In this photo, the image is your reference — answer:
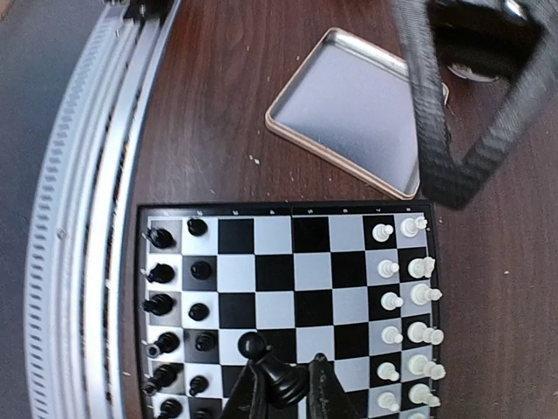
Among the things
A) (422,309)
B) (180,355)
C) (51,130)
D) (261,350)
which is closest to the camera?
(261,350)

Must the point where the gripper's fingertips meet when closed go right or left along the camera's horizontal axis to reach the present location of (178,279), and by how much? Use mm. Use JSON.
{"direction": "left", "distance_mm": 91}

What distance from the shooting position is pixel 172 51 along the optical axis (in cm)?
31.5

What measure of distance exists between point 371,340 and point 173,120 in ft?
0.95

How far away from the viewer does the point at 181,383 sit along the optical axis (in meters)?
0.21

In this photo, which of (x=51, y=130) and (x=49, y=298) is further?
(x=51, y=130)

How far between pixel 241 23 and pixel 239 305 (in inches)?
13.18

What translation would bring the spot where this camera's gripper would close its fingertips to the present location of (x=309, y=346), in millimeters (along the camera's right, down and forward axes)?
(20, 61, 137)

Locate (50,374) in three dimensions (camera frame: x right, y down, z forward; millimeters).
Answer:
(-249, 178, 211)

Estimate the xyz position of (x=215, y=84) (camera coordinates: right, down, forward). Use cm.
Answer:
(-7.5, -13.7, 30.5)

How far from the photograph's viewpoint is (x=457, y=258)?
272 millimetres

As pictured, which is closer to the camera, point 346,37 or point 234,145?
point 234,145

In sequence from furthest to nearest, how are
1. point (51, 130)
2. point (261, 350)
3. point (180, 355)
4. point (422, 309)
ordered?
point (51, 130) > point (422, 309) > point (180, 355) > point (261, 350)

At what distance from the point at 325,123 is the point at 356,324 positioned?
0.20m

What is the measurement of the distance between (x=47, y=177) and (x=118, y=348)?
205 mm

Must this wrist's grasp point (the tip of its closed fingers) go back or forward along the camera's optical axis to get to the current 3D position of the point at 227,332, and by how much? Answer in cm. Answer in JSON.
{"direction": "forward", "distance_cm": 13.6}

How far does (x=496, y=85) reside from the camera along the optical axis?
0.34m

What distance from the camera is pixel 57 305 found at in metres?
0.23

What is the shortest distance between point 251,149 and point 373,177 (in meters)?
0.12

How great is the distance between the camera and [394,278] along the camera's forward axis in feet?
0.81

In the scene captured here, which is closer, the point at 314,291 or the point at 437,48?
the point at 437,48

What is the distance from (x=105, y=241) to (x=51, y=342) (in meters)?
0.13

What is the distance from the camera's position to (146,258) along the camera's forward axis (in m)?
0.24

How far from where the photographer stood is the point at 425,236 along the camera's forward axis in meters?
0.26

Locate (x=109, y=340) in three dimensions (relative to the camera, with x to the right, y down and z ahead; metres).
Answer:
(-0.169, 0.129, 0.233)

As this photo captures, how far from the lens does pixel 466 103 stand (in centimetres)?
32.4

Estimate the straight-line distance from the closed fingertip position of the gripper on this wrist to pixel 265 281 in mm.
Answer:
150
